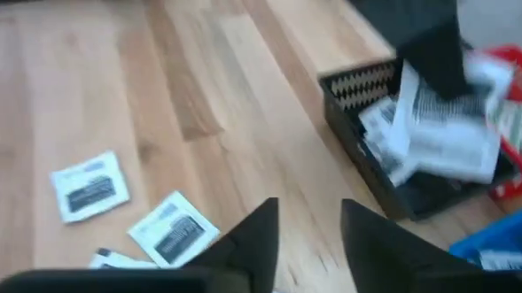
The direction the white packet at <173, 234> must move sideways to be horizontally centred in the image is right.
the way the black bin at <356, 87> has to move sideways to be horizontally centred in the shot: left.
Along the image's vertical axis, the black bin at <356, 87> is displaced from the white packet in this direction: up.
